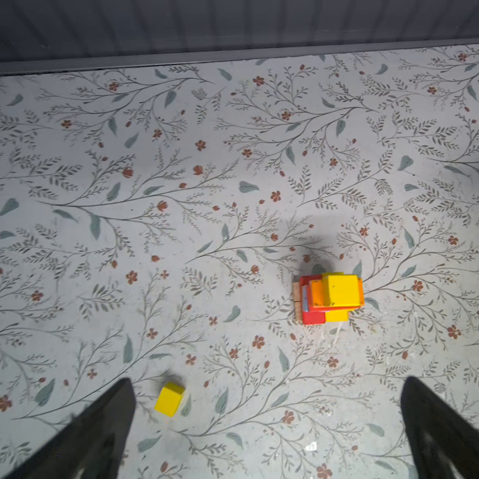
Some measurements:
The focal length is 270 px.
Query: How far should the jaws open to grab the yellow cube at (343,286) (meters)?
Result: 0.038
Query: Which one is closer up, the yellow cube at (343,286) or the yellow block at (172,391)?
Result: yellow cube
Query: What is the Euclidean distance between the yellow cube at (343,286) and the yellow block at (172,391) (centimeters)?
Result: 24.1
